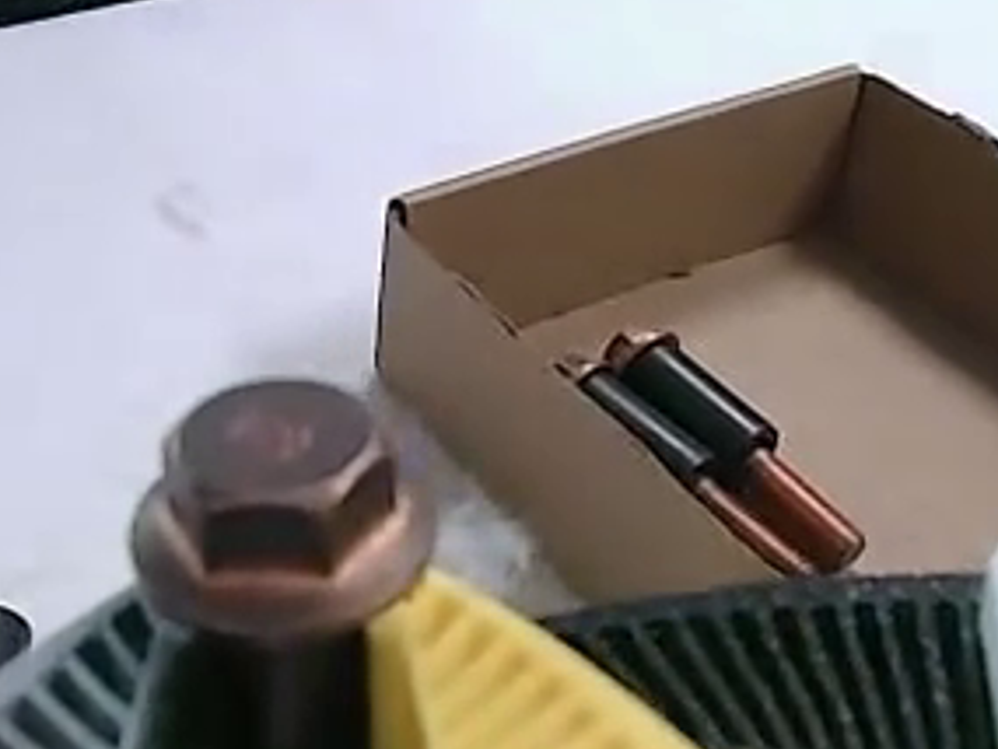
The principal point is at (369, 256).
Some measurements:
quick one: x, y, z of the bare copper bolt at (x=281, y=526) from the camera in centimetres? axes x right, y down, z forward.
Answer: (-0.6, 1.8, 10.6)
